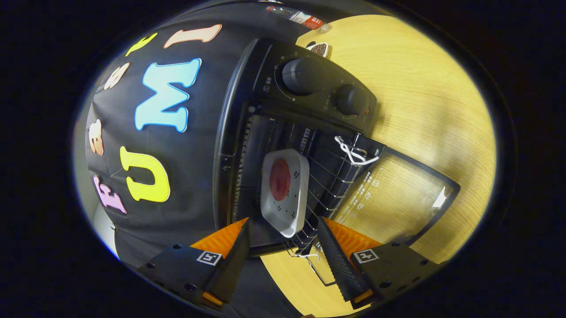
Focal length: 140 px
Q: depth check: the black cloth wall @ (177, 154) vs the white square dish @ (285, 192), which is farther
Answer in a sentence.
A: In this photo, of the black cloth wall @ (177, 154) and the white square dish @ (285, 192), the more distant one is the black cloth wall.
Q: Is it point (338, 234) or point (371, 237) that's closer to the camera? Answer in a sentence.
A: Depth-wise, of point (338, 234) and point (371, 237), the nearer is point (338, 234).
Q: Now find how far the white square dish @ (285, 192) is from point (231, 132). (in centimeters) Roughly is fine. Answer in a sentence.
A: Measured point to point, point (231, 132) and the white square dish @ (285, 192) are 15 cm apart.
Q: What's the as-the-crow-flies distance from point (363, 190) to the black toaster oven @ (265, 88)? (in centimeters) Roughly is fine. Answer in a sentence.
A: The Euclidean distance from point (363, 190) to the black toaster oven @ (265, 88) measures 20 cm.
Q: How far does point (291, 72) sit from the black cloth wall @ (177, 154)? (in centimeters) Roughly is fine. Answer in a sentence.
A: From the black cloth wall @ (177, 154) to point (291, 72) it is 57 cm.
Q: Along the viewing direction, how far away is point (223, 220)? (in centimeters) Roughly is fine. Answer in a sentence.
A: Along the camera's viewing axis, point (223, 220) is 13 cm out.
